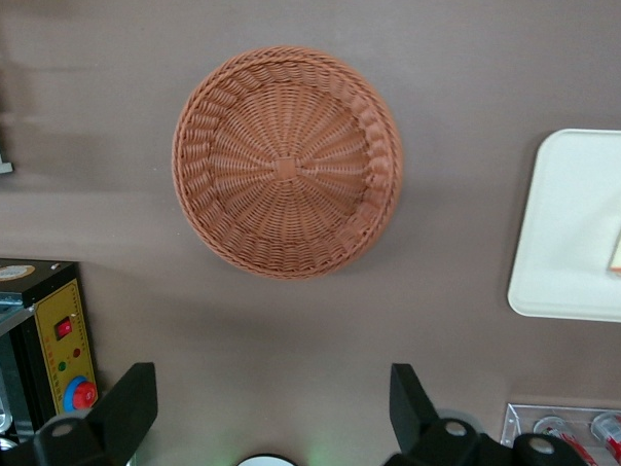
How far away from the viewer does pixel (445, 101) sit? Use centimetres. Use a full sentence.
From the viewpoint of this photo, pixel (445, 101) is 51.8 centimetres away.
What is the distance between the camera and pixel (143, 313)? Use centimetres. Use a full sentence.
Looking through the camera, pixel (143, 313) is about 64.6 centimetres away.
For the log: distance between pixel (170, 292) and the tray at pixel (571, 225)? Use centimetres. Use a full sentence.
The segment joining pixel (170, 292) and the tray at pixel (571, 225) has a length of 59.8 centimetres.
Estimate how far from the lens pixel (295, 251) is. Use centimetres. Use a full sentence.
Pixel (295, 251) is at a depth of 57.1 centimetres.
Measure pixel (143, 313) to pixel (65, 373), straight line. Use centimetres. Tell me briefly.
Straight-line distance, pixel (143, 313) to pixel (65, 373): 13.9 centimetres.
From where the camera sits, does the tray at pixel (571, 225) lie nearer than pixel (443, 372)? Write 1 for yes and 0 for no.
1
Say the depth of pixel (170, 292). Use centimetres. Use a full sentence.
Pixel (170, 292) lies at roughly 63.1 centimetres from the camera.
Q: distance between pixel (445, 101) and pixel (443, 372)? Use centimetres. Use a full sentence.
The distance of pixel (445, 101) from pixel (443, 372) is about 41.3 centimetres.
